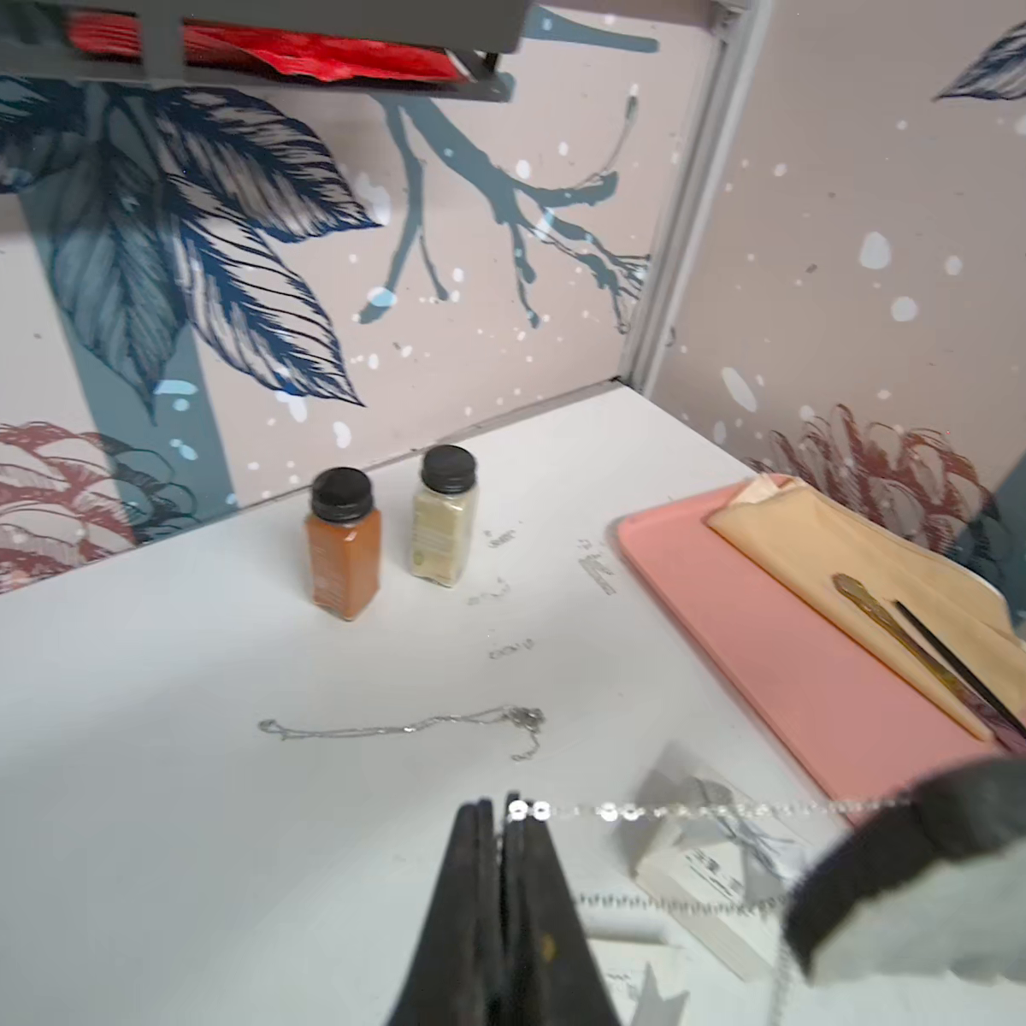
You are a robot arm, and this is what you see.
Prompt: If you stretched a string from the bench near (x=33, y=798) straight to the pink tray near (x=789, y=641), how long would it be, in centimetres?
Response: That's roughly 53.8 centimetres.

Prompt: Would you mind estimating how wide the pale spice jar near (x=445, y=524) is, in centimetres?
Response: About 4.8 centimetres across.

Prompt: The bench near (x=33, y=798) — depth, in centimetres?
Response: It's roughly 32.7 centimetres from the lens.

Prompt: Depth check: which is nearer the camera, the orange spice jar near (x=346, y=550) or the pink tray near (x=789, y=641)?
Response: It looks like the orange spice jar is nearer.

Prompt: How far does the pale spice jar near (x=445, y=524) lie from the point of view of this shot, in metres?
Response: Roughly 0.441 metres from the viewpoint.

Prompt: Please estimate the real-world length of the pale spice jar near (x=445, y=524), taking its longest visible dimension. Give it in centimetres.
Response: I'd say 11.1 centimetres.

